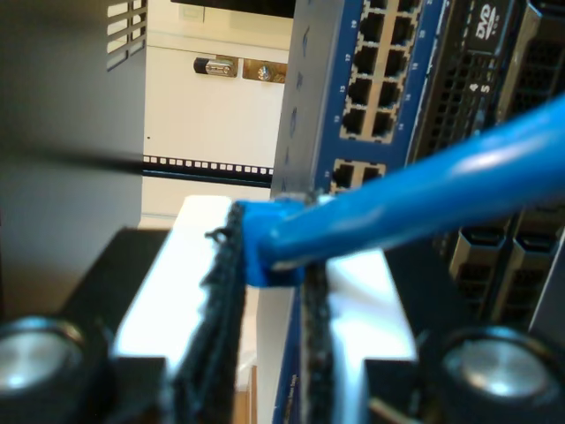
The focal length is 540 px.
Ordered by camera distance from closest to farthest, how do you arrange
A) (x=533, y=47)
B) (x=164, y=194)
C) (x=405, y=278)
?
(x=405, y=278) → (x=533, y=47) → (x=164, y=194)

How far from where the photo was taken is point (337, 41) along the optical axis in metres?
0.257

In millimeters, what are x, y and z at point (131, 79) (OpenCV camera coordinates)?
(-168, -140, 577)

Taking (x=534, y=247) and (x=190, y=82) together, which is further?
(x=190, y=82)

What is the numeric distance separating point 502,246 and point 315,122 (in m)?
0.121

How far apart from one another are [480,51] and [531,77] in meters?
0.027

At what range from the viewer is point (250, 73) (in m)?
3.530

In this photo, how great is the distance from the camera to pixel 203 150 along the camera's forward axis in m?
3.566

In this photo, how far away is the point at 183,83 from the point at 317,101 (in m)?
3.336

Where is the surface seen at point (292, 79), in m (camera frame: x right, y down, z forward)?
(0.003, -0.102, 0.417)

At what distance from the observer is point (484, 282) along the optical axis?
298 millimetres

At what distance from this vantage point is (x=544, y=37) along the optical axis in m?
0.246

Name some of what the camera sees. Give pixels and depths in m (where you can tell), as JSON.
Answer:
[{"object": "blue network switch", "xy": [380, 79], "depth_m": 0.265}, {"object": "blue cable", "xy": [424, 199]}]

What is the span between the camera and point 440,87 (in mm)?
261

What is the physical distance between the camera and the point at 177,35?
344.4 centimetres

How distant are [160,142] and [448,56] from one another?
3.449 meters

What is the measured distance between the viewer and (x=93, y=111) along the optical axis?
44.3 centimetres
